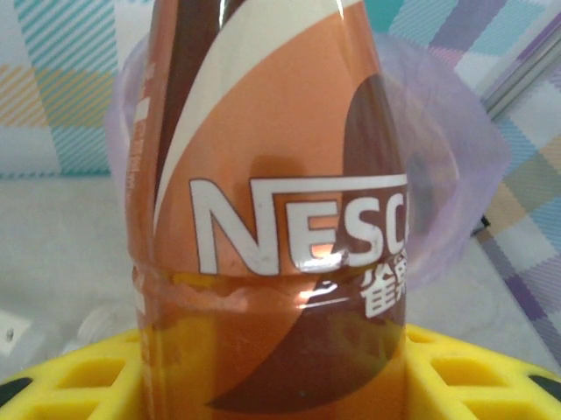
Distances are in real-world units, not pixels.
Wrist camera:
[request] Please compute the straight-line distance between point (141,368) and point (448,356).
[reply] The distance is about 6 centimeters.
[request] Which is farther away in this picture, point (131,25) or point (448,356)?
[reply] Looks like point (131,25).
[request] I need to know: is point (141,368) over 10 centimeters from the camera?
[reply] No
